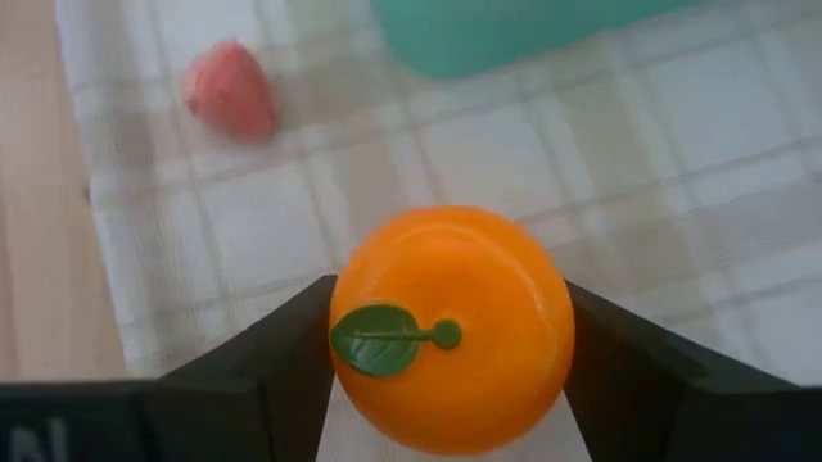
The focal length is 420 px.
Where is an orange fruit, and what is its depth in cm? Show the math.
Pixel: (455, 392)
Opposite edges: (330, 330), (573, 330)
Span in pixels = 573 - 330 = 243 px
Actual span ≈ 4.4 cm
Depth = focal length * actual span / span in pixels = 420 * 4.4 / 243 = 7.6 cm
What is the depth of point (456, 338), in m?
0.072
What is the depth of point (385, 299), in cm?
7.5
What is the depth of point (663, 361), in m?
0.064
